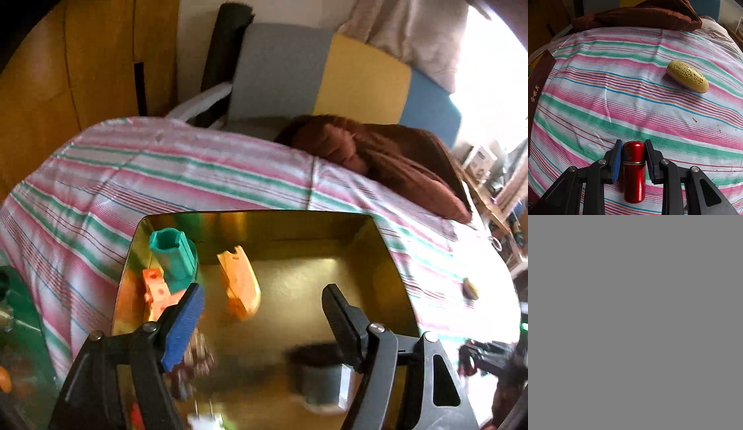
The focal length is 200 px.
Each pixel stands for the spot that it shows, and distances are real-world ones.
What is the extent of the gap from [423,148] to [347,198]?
0.40 m

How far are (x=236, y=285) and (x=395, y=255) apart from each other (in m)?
0.24

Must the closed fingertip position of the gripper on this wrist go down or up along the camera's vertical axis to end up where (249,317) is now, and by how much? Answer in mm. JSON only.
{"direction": "down", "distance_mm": 53}

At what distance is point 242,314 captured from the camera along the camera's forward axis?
0.601ft

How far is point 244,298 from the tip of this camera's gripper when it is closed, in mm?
54

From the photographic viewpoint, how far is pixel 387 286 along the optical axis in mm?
195

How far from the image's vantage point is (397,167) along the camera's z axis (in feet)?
1.15

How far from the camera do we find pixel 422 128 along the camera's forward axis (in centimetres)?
62.1

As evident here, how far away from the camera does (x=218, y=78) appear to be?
768mm

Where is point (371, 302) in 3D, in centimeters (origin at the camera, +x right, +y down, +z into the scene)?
(13.4, 8.6, 21.1)

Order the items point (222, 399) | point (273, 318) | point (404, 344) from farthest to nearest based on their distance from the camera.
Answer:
1. point (273, 318)
2. point (222, 399)
3. point (404, 344)

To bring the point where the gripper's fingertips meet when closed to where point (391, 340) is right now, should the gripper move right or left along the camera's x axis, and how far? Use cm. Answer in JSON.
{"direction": "right", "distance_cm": 5.2}

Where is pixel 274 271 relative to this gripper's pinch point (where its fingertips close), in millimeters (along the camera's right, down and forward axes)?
(14, 11, 97)

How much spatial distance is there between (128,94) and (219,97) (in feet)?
1.61

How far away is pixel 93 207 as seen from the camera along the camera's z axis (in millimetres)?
239

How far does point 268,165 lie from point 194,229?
0.624ft

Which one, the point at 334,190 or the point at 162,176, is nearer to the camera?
the point at 162,176

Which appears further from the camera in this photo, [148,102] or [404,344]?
[148,102]

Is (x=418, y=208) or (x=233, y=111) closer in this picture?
(x=418, y=208)

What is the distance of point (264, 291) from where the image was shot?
212 millimetres

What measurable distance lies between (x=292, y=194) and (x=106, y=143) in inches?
18.60

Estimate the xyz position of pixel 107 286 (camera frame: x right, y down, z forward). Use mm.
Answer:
(-186, 67, 186)

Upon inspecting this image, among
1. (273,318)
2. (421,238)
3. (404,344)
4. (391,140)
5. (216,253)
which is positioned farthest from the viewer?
(391,140)

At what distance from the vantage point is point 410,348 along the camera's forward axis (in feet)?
0.19

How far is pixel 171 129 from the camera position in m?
0.41

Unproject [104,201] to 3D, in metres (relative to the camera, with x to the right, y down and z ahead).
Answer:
(-0.256, -0.049, 0.254)

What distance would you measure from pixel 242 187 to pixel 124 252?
0.640 ft
